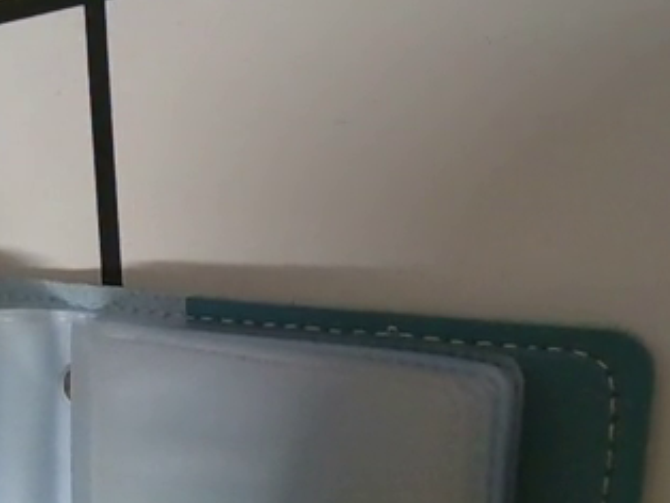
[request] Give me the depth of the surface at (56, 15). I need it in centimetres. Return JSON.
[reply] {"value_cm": 12.6}
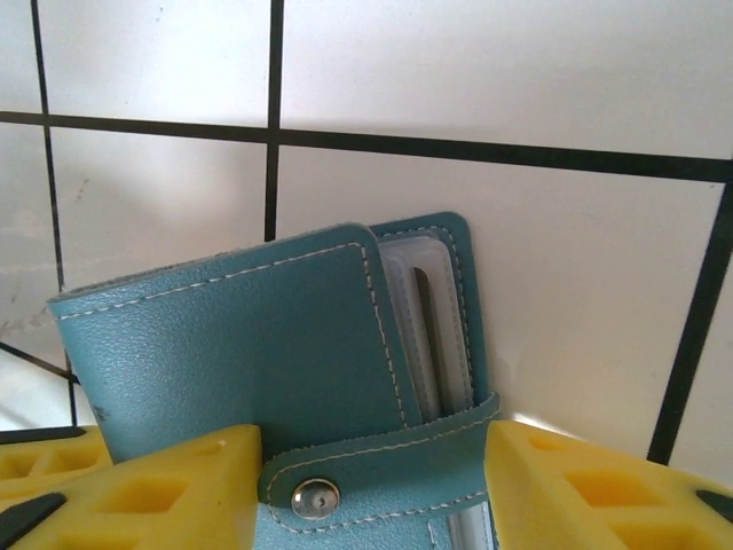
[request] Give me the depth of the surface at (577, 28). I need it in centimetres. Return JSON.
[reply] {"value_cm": 8.3}
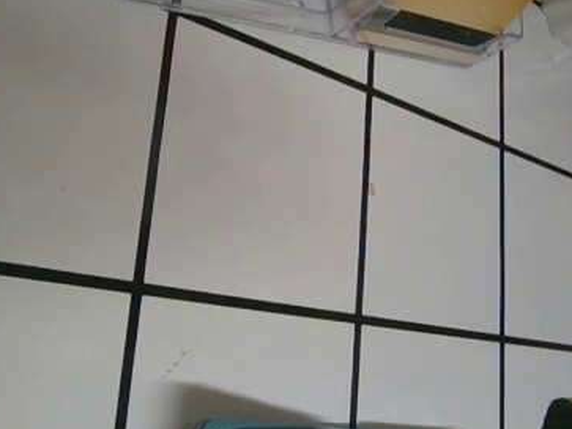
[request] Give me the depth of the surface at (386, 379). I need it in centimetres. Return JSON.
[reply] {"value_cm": 26.4}
